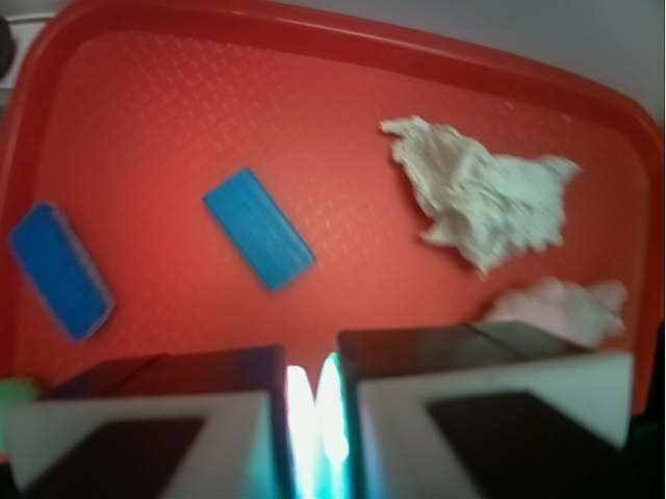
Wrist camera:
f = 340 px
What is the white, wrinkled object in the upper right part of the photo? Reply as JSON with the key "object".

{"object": "crumpled paper"}

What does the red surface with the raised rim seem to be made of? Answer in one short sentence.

It seems to be made of plastic.

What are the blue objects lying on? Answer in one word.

Tray

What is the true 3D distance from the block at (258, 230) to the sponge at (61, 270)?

10.2 cm

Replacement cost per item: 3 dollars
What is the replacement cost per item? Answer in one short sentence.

The replacement cost is 3 dollars per item.

